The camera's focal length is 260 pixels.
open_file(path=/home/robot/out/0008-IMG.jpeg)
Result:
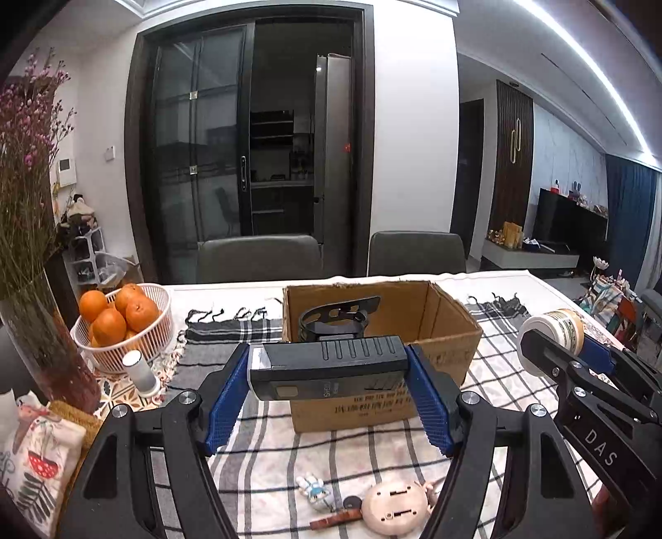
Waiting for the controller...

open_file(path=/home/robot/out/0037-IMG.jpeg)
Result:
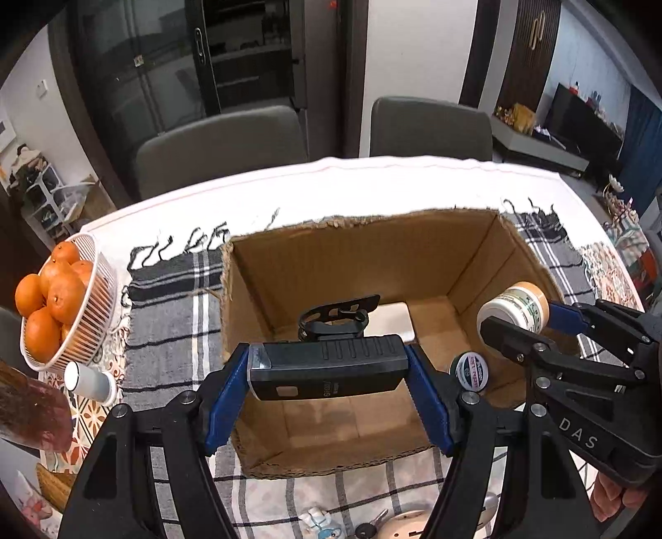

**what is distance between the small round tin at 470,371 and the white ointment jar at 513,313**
Approx. 14.1 cm.

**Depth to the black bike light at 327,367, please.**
Approx. 10.1 cm.

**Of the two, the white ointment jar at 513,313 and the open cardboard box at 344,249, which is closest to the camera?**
The white ointment jar.

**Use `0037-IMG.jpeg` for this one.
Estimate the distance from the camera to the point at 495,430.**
Approx. 5.3 cm.

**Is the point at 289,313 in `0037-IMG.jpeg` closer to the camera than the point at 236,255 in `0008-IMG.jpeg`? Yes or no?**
Yes.

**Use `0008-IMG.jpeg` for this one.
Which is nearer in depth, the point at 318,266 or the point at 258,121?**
The point at 318,266.

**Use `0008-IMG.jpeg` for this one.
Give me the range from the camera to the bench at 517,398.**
Approx. 31.7 cm.

